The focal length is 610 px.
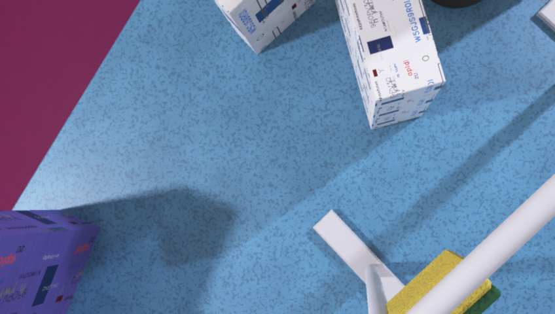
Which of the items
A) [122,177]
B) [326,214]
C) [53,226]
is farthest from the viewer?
[122,177]

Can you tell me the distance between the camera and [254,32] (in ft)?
2.183

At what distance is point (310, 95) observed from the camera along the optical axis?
721mm

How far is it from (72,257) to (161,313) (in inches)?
4.85

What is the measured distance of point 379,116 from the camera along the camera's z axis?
61.5cm

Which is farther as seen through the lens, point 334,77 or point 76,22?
point 76,22

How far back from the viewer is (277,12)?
2.179 feet

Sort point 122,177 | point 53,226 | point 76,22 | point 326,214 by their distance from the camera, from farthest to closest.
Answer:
point 76,22 → point 122,177 → point 326,214 → point 53,226

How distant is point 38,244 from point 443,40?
0.494 metres

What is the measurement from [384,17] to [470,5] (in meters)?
0.236

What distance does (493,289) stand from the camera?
0.318 metres

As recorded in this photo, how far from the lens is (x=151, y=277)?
0.730 meters

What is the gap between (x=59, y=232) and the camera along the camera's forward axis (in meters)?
0.640

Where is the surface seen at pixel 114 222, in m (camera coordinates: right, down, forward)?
(-0.197, 0.080, 0.741)

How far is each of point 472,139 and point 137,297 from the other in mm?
434

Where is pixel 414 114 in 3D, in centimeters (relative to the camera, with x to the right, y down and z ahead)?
(15.1, -4.7, 67.4)

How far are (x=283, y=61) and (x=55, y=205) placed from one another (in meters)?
0.331

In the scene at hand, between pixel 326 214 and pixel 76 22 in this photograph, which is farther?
pixel 76 22

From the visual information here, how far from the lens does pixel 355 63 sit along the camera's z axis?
2.175 feet

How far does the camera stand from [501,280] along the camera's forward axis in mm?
677

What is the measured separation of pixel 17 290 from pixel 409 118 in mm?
453

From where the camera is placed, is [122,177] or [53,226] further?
[122,177]

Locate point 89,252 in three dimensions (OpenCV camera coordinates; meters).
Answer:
(-0.227, 0.116, 0.739)
